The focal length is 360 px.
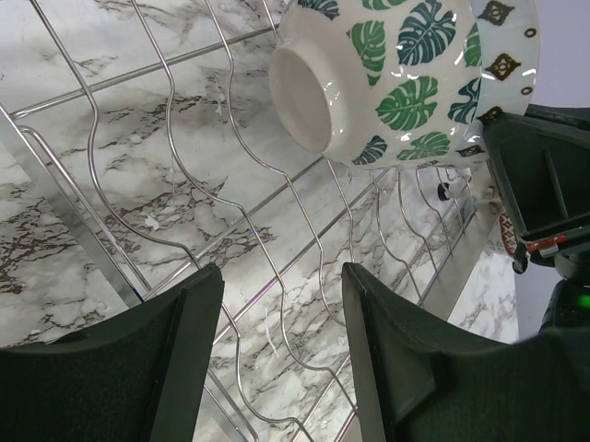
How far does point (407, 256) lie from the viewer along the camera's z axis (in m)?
0.39

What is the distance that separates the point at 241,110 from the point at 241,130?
0.01m

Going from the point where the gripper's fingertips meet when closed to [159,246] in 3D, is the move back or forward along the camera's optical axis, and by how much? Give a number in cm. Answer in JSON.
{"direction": "forward", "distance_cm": 5.7}

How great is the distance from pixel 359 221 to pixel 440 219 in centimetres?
16.2

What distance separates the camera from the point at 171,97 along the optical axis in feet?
0.69

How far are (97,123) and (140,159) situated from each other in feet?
0.09

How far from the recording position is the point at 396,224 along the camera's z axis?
0.38 meters

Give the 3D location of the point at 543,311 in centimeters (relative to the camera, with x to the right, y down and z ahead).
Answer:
(44.7, 15.6, 65.2)

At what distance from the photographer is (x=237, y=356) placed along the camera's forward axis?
238 mm

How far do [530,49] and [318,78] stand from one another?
0.09 meters

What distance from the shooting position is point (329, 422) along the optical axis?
30.0cm

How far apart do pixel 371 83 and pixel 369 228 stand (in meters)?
0.21

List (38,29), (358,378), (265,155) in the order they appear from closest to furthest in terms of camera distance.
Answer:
(358,378), (38,29), (265,155)

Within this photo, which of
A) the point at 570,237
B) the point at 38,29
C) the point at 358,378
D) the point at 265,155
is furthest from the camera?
the point at 265,155

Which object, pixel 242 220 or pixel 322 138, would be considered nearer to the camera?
pixel 322 138

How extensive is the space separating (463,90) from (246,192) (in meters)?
0.15

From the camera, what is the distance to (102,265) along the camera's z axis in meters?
0.18

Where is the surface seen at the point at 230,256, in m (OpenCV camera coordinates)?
(-0.044, 0.020, 0.238)

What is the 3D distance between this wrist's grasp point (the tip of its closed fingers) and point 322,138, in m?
0.07

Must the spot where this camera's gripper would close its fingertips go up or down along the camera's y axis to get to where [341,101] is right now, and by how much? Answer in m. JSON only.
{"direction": "up", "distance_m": 0.074}

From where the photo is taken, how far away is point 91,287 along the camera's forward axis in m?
0.18

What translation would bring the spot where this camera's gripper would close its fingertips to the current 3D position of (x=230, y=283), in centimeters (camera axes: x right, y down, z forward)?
(-3.8, 1.9, 8.8)

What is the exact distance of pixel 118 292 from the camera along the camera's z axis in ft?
0.62

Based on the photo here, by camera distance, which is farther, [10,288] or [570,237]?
[570,237]

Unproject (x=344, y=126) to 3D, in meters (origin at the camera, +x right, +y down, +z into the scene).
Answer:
(0.021, -0.046, 0.169)

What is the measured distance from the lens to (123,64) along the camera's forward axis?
194 mm

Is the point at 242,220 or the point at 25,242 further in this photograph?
the point at 242,220
